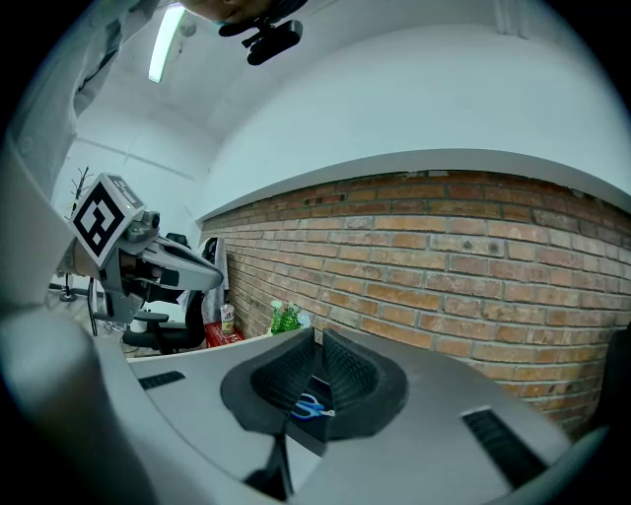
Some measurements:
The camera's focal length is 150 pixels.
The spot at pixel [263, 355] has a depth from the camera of 6.6 cm.
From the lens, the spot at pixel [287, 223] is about 80.6 cm away.
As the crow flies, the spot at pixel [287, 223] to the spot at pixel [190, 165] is 280.9 cm.
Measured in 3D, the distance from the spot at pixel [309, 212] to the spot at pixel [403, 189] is 43.6 cm.
